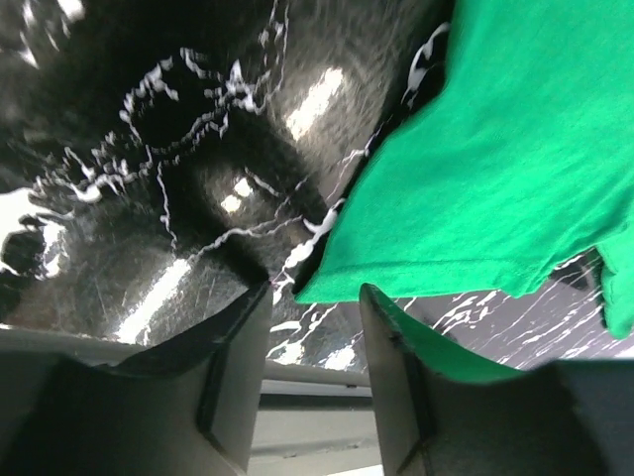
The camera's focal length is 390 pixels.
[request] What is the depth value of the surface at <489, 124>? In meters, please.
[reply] 0.13 m
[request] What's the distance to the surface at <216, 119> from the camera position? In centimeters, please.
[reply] 10 cm
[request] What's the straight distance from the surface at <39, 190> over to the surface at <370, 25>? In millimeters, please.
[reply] 90 mm
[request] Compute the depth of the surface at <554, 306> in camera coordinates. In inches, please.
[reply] 13 in
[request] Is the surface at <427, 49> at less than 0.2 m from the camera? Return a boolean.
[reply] true
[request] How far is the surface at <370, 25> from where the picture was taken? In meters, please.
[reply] 0.10 m
